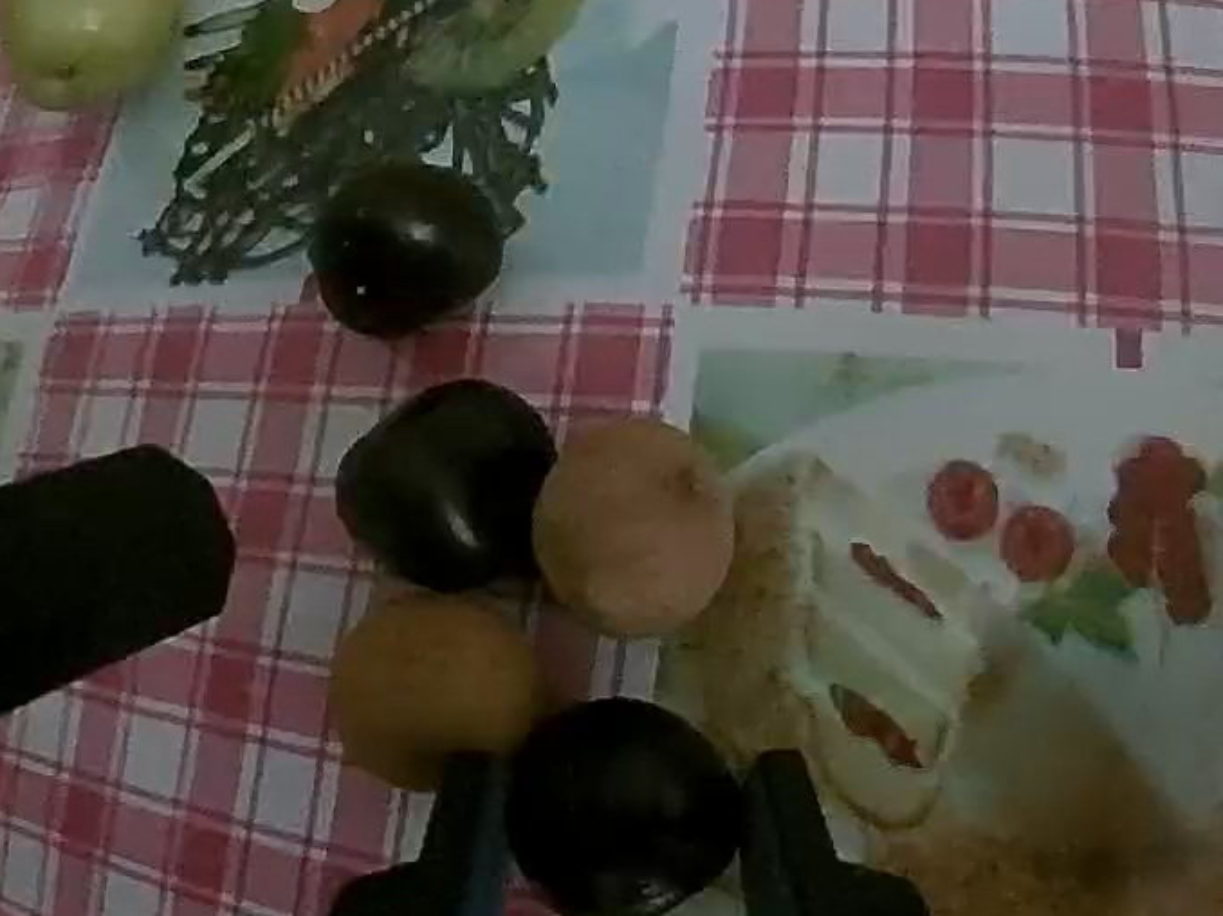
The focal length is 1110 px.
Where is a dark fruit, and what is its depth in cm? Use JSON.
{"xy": [621, 803], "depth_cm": 11.9}
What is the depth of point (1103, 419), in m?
0.132
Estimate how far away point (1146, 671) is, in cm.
12.3
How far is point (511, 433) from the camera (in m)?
0.137
